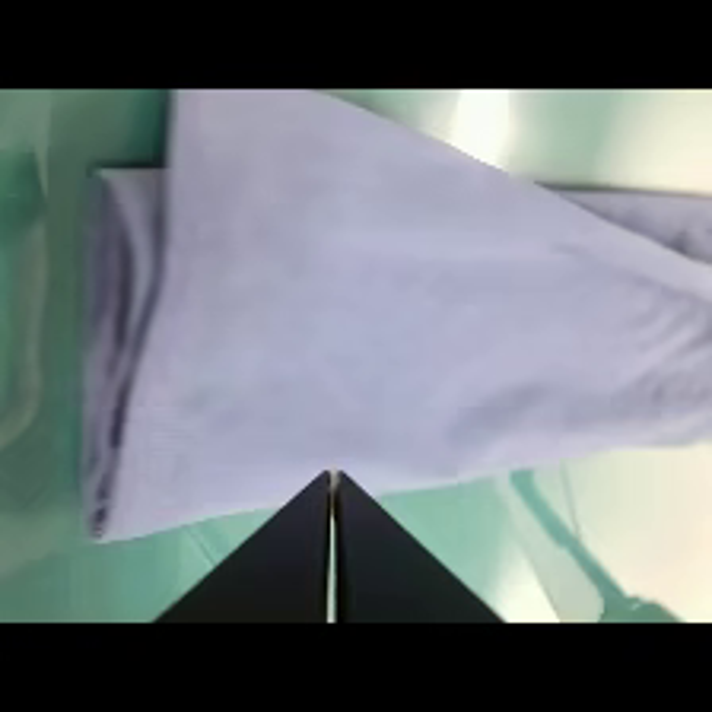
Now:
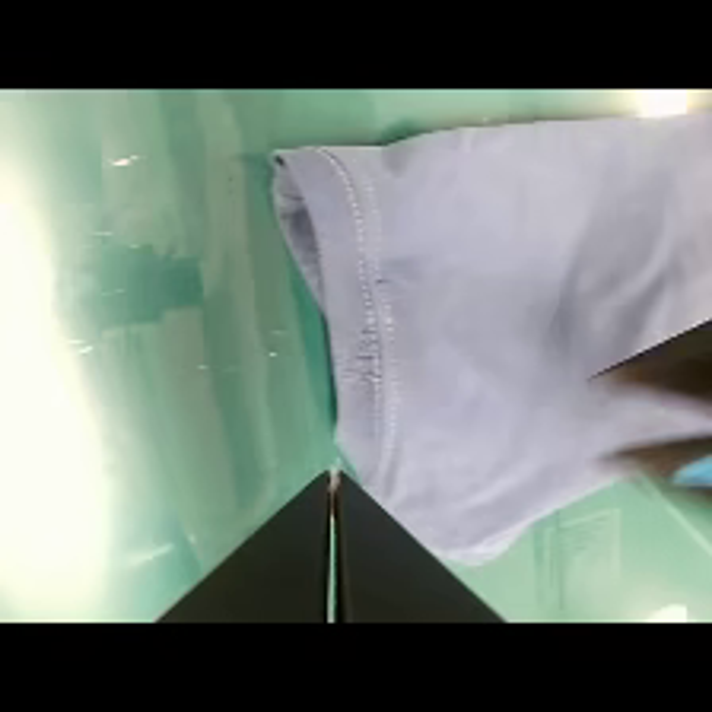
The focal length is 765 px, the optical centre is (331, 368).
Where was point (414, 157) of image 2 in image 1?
[388, 112]
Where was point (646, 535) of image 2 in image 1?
[501, 545]
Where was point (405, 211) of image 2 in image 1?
[366, 173]
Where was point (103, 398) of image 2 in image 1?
out of view
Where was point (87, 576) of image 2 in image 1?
out of view
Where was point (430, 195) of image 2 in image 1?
[396, 161]
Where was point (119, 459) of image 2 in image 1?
out of view
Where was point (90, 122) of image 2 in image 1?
out of view
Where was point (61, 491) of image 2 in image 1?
out of view
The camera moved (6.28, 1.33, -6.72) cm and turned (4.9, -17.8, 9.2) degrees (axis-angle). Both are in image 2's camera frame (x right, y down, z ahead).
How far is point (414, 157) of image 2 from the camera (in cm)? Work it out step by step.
In image 1: (388, 112)
Lens distortion: small
Without the rotation = (388, 112) rotated by (-4.9, 17.8, -9.2) degrees = (595, 143)
Disparity in x = 595 - 414 = 181 px
Pixels from centre = 595 - 331 = 264 px
Depth = (focal length * move right - pixels from centre * move ahead) / disparity = (765 * 6.28 - 264 * (-6.72)) / 181 = (4804.2 - (-1774.08)) / 181 = 6578.28 / 181 = 36.3 cm
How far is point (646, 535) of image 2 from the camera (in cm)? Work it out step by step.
In image 1: (501, 545)
Lens distortion: small
Without the rotation = (501, 545) rotated by (-4.9, 17.8, -9.2) degrees = (824, 590)
Disparity in x = 824 - 646 = 178 px
Pixels from centre = 824 - 331 = 493 px
Depth = (focal length * move right - pixels from centre * move ahead) / disparity = (765 * 6.28 - 493 * (-6.72)) / 178 = (4804.2 - (-3312.96)) / 178 = 8117.16 / 178 = 45.6 cm
